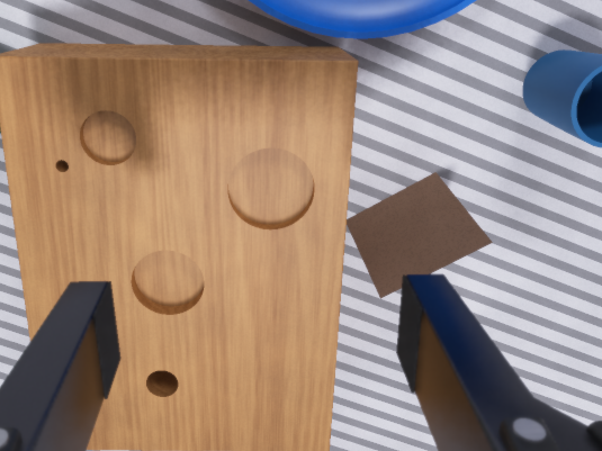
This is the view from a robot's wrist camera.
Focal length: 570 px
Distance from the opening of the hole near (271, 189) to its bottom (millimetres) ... 5 mm
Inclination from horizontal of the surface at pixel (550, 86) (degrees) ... 88 degrees
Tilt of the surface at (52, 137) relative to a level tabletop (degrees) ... 0 degrees
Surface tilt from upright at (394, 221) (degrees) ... 13 degrees
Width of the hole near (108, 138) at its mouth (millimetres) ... 22 mm
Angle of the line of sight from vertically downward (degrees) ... 24 degrees
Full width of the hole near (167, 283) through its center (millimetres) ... 31 mm
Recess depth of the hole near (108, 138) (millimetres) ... 5 mm
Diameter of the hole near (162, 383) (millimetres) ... 15 mm
